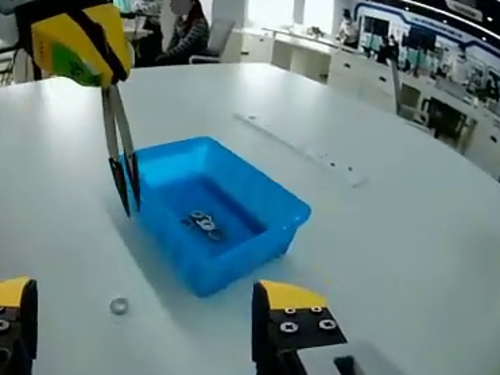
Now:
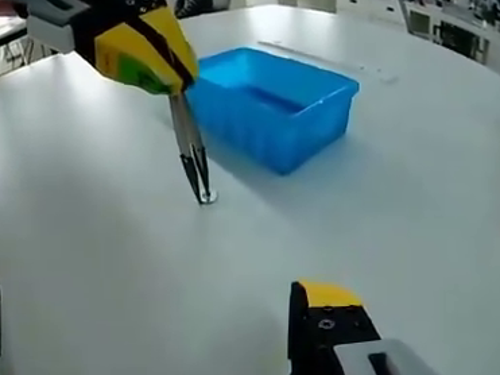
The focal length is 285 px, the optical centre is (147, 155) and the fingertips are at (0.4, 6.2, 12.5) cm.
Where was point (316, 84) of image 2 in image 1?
[268, 199]
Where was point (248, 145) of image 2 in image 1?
[175, 257]
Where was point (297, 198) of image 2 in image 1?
[213, 327]
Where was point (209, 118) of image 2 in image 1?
[146, 218]
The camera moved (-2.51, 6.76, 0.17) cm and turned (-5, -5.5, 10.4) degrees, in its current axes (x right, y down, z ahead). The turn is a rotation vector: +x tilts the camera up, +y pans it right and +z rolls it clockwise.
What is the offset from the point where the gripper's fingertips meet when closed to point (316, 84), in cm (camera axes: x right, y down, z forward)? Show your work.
In image 1: (268, 199)
Lens distortion: too large to triangulate
Depth ~ 25.3 cm
Right of the camera ~ 17.6 cm
Down from the camera ~ -7.5 cm
Offset = (right, down, depth) - fingertips = (17.6, -7.5, 25.3) - (0.4, 6.2, 12.5) = (17.2, -13.7, 12.8) cm
Between the fingers? no
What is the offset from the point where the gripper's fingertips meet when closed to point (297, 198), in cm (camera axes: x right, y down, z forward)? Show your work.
In image 1: (213, 327)
Lens distortion: too large to triangulate
Depth ~ 18.4 cm
Right of the camera ~ 10.8 cm
Down from the camera ~ 3.1 cm
Offset = (right, down, depth) - fingertips = (10.8, 3.1, 18.4) - (0.4, 6.2, 12.5) = (10.4, -3.1, 5.9) cm
Between the fingers? no
